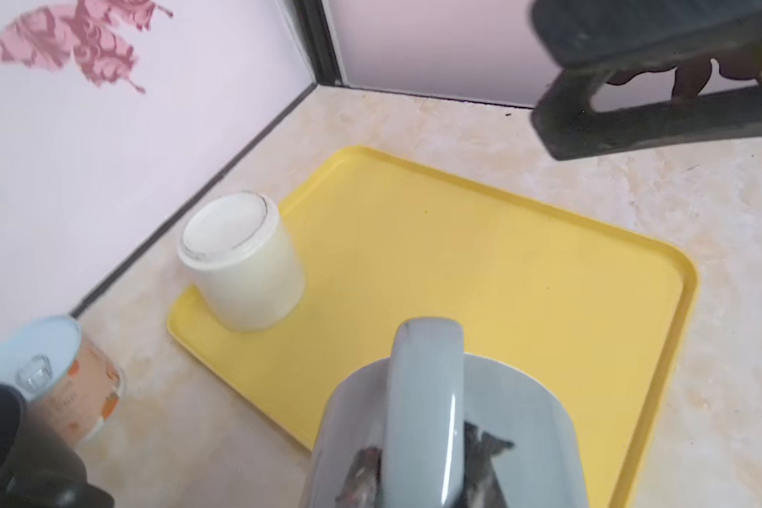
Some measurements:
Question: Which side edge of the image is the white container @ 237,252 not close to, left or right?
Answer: right

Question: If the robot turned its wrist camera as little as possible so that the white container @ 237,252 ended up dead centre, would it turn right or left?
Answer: left

